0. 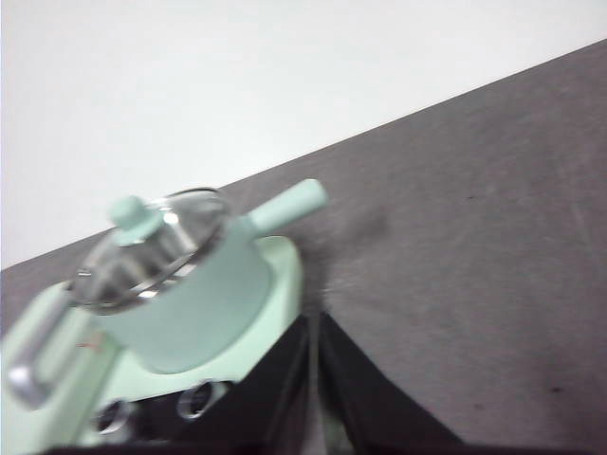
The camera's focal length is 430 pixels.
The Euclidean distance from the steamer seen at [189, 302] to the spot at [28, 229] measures 75.9 centimetres.
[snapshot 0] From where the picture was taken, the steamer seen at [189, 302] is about 33.9 centimetres away.
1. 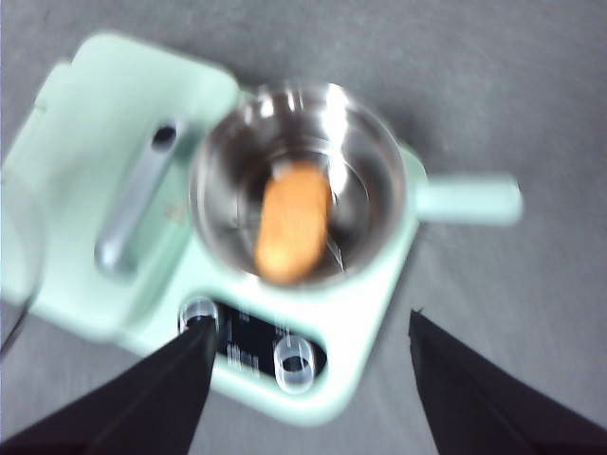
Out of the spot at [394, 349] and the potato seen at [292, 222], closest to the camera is the potato seen at [292, 222].
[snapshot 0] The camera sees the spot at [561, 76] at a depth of 61.3 centimetres.
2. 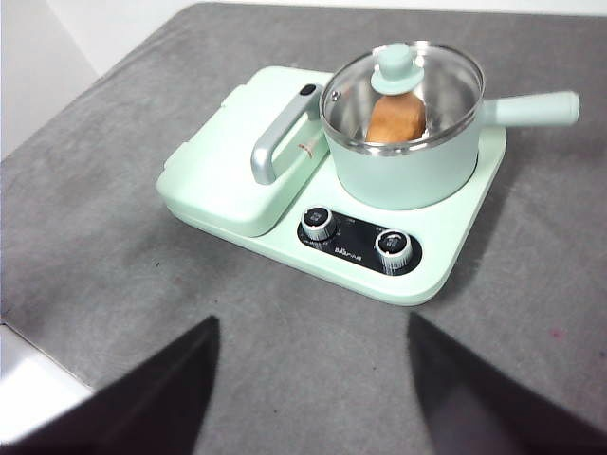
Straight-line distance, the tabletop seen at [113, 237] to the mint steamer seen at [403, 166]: 42.2 centimetres.
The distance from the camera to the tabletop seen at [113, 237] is 59.9 centimetres.
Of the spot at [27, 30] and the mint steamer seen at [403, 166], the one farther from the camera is the spot at [27, 30].
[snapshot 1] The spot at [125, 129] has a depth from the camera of 36.7 centimetres.
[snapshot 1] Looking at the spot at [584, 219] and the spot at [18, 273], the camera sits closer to the spot at [18, 273].
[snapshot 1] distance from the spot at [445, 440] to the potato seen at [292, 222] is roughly 20.7 centimetres
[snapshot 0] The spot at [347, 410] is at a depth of 7.6 centimetres.
